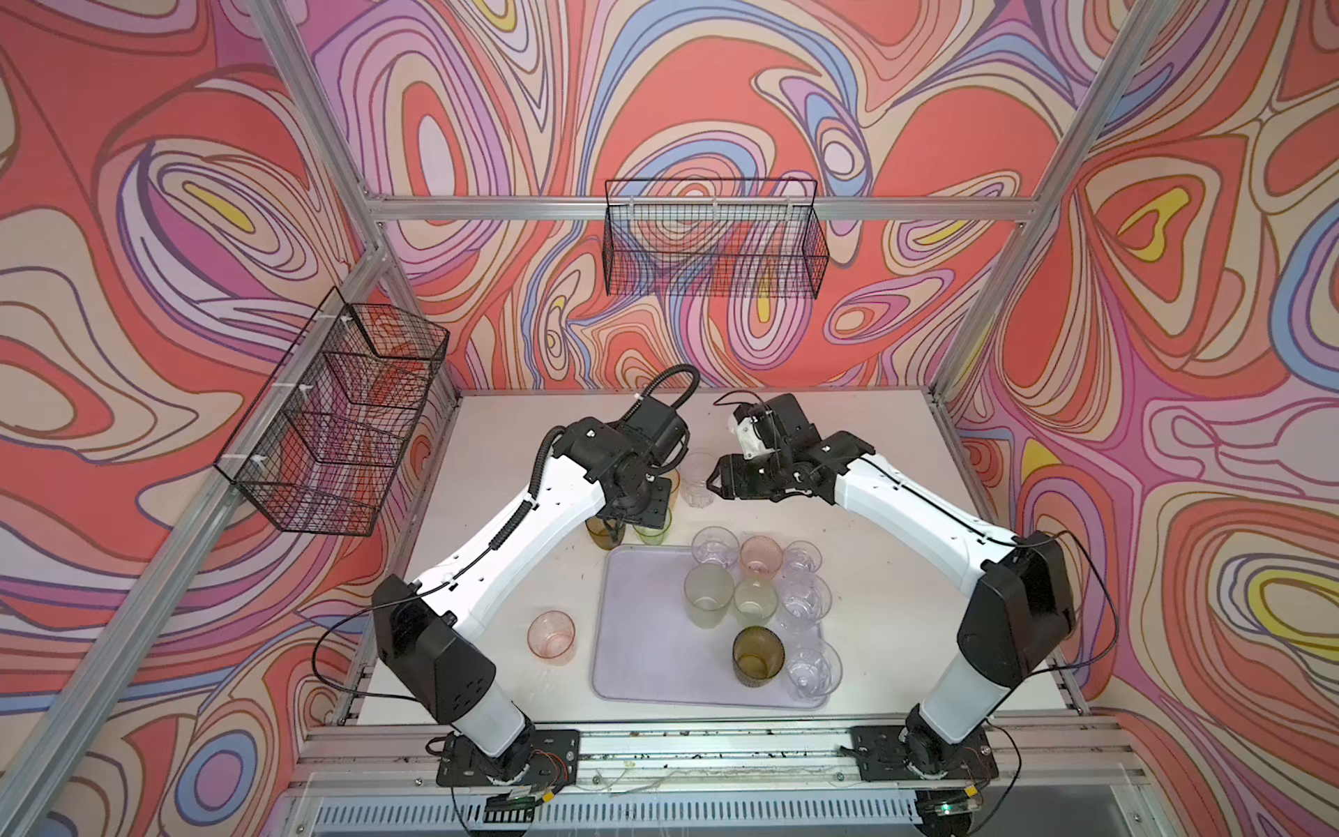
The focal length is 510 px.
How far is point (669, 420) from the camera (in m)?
0.601
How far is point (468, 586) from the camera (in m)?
0.436
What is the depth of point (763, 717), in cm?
80.2
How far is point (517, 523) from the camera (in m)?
0.465
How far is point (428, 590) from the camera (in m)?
0.431
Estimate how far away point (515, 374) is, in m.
1.236
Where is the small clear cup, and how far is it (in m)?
(800, 556), 0.898 m
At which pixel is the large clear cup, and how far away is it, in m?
(814, 666), 0.820 m
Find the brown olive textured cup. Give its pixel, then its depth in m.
(758, 654), 0.833 m
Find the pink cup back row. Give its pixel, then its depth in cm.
(761, 556), 92.3 cm
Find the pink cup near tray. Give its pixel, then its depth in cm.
(551, 635), 86.2 cm
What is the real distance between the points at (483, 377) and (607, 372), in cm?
30.0
